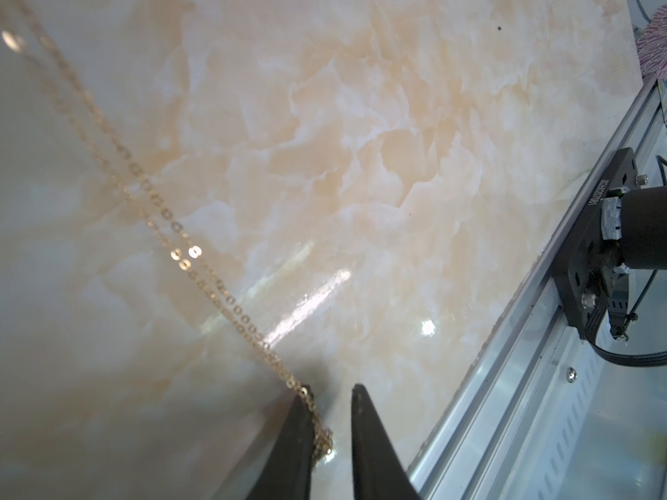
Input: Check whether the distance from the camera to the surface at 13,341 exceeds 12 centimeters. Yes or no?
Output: No.
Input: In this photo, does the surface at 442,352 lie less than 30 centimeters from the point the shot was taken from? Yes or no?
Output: Yes.
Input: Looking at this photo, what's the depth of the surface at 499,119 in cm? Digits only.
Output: 17.1
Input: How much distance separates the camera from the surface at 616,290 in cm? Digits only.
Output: 26.1
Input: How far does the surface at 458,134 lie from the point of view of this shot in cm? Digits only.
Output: 14.9
